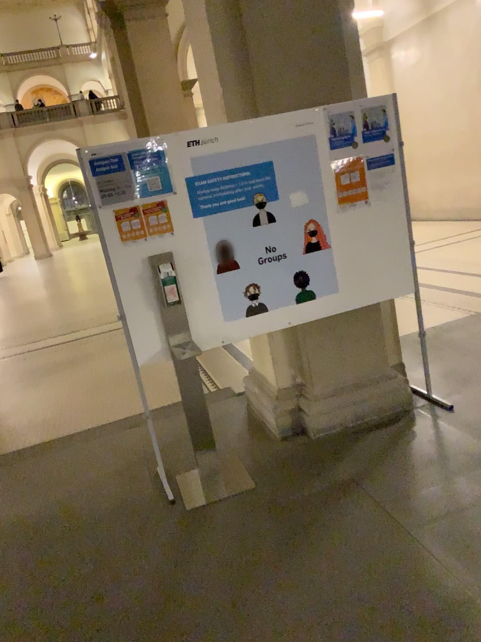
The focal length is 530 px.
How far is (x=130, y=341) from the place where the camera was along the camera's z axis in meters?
2.90

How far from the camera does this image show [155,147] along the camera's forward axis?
279 cm

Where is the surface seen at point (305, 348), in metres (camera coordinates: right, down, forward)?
(0.42, 0.22, 3.36)

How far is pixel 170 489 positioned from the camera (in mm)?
3035

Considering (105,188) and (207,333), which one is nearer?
(105,188)

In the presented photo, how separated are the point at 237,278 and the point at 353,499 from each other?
52.2 inches

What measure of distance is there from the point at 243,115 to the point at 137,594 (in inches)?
99.7

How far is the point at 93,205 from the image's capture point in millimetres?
2754

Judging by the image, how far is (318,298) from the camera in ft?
10.5

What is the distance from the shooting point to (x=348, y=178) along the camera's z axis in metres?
3.12

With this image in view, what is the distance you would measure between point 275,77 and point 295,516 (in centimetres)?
235

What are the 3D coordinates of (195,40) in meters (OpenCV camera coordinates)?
(-0.26, -1.60, 3.09)

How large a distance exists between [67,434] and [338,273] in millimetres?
2528

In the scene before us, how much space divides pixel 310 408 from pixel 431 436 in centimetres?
72

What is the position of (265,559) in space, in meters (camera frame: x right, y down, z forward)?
(0.12, 1.08, 2.32)

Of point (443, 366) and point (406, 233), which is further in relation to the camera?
point (443, 366)

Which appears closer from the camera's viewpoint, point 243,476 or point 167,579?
point 167,579

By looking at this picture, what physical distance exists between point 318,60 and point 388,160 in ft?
2.31

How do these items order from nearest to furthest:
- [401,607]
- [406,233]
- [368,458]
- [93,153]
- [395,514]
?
1. [401,607]
2. [395,514]
3. [93,153]
4. [368,458]
5. [406,233]

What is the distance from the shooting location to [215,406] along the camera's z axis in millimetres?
4102

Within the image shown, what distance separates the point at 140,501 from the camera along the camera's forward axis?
3014mm

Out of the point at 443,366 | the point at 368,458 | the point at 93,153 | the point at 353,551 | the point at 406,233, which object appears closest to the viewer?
the point at 353,551

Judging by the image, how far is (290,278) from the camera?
313cm
